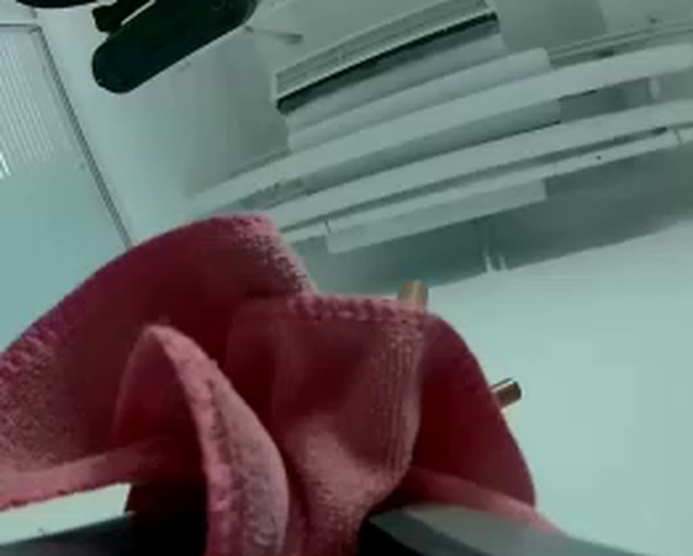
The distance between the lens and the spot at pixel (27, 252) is 902 millimeters.
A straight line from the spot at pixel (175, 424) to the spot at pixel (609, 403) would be 762 millimeters long.
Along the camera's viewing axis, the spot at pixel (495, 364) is 851 millimeters out.
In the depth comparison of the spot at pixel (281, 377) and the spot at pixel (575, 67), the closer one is the spot at pixel (281, 377).
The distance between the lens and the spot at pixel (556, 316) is 923 millimeters.
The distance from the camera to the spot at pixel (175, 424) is 81 millimeters.
